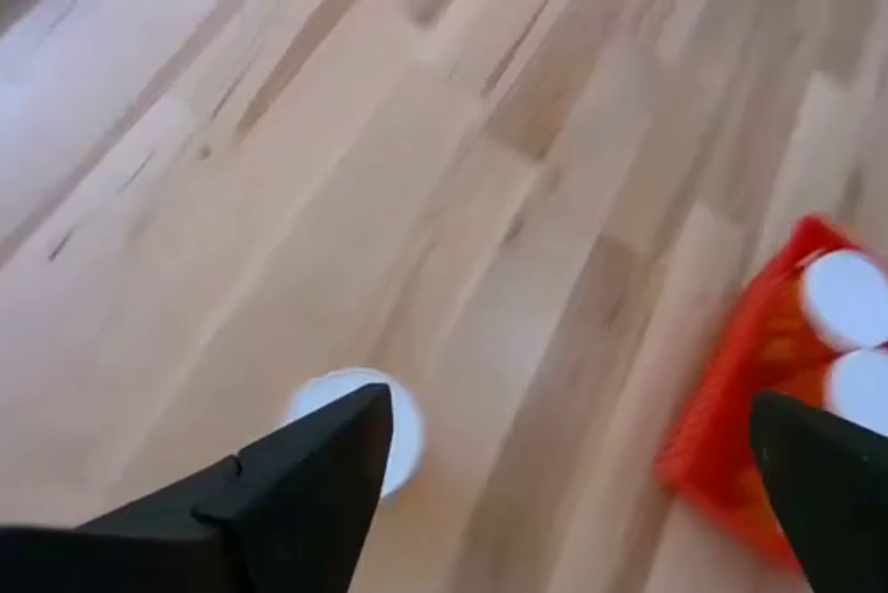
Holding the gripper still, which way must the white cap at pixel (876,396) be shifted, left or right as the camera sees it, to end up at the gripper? Left.
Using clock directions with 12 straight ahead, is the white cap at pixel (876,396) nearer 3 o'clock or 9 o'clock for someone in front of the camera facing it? 9 o'clock.
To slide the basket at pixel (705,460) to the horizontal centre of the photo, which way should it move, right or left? Left.
